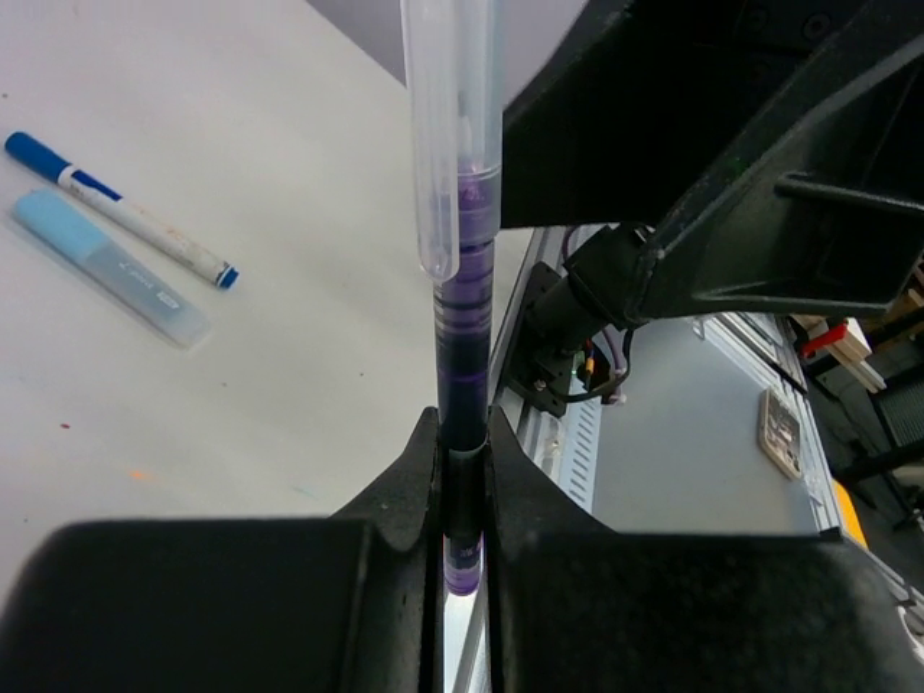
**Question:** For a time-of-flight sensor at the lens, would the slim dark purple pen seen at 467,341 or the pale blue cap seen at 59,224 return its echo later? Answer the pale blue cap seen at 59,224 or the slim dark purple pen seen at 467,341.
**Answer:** the pale blue cap

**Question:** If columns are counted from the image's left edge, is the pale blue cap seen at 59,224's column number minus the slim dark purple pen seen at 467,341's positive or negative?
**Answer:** negative

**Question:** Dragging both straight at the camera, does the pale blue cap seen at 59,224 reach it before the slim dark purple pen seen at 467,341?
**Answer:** no

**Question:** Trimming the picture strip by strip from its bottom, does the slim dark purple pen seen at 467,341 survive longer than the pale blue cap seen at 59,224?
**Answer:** no

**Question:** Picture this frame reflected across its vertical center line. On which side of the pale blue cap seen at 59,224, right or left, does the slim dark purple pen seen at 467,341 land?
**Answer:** left

